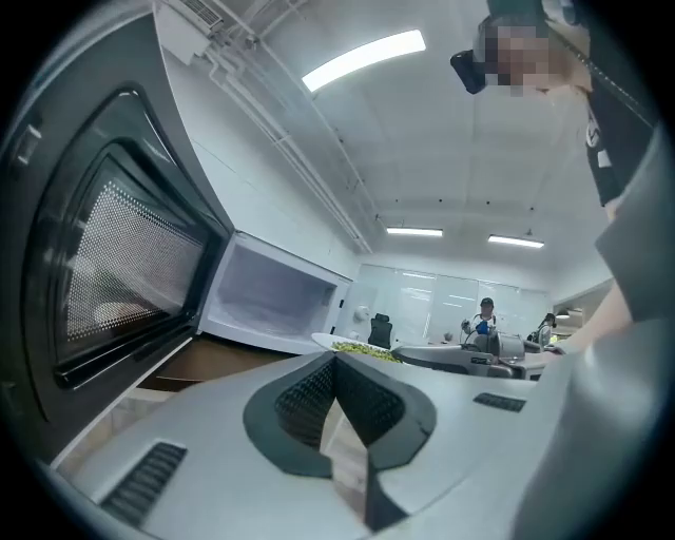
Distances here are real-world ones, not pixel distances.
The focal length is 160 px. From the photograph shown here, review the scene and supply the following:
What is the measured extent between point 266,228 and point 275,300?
2124 mm

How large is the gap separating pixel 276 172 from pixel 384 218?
3.095 m

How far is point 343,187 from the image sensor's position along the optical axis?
3.269m

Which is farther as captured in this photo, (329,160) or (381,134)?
(329,160)

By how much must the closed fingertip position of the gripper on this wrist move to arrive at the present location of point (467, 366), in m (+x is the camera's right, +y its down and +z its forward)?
(0.130, 0.050, 0.016)

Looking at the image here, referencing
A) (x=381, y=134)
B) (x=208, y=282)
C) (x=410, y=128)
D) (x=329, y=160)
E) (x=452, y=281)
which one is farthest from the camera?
(x=452, y=281)

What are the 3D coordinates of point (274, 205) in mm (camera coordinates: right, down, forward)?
(-1047, -1063, 2406)

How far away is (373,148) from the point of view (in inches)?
99.09

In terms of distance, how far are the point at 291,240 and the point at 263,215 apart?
70.2 cm

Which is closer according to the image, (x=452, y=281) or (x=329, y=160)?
(x=329, y=160)

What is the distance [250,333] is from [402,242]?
469.6 cm

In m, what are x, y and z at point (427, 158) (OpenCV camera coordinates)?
(1.632, -2.040, 2.345)

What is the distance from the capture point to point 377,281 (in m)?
4.368

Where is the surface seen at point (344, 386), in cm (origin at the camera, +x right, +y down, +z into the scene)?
(0.4, 7.2, 8.4)

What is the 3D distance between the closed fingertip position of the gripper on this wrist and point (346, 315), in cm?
32.4

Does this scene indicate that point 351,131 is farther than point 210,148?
Yes

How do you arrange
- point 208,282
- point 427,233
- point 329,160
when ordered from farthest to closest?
point 427,233, point 329,160, point 208,282

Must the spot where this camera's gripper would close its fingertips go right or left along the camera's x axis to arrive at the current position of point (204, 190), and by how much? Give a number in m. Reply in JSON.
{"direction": "left", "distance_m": 0.157}

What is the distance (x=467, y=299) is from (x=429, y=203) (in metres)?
2.459

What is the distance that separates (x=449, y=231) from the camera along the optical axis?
383.6cm

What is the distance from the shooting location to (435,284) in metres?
3.634

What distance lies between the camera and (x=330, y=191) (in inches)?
106.52

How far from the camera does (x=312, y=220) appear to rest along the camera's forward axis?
3.171 metres

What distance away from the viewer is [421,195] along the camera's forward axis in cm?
319.2

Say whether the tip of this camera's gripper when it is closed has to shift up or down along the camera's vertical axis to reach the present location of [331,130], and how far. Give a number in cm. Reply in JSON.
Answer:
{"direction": "up", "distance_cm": 190.9}

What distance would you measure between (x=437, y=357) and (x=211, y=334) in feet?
1.398

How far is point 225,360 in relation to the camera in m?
0.242
